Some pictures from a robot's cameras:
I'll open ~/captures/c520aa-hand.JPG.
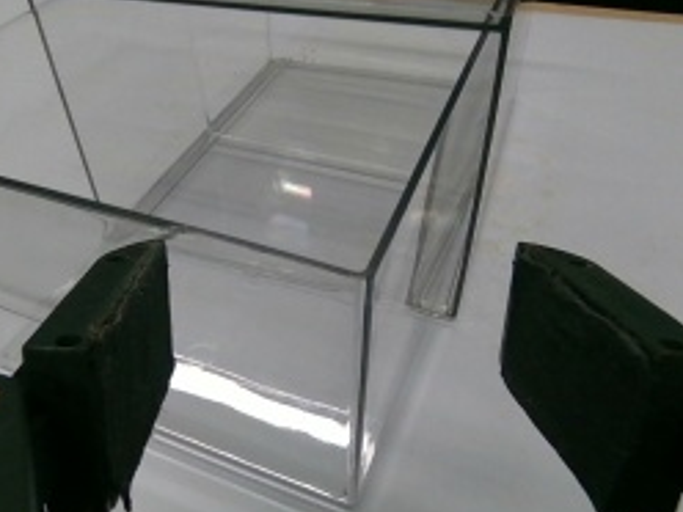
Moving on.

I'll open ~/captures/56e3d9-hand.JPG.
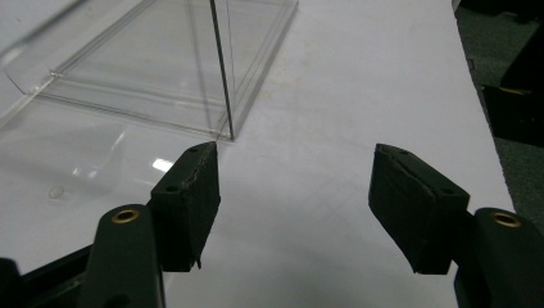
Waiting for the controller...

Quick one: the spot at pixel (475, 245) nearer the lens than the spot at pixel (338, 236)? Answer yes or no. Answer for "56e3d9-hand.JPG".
yes
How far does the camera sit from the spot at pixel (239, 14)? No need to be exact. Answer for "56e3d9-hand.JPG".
The spot at pixel (239, 14) sits about 11 in away.
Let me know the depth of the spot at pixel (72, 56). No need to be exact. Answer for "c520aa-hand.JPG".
It's roughly 8 in from the lens.
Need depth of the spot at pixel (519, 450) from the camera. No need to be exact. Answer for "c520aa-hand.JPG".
It's roughly 7 in from the lens.
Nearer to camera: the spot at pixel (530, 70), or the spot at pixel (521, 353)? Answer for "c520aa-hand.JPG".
Pretty sure it's the spot at pixel (521, 353).
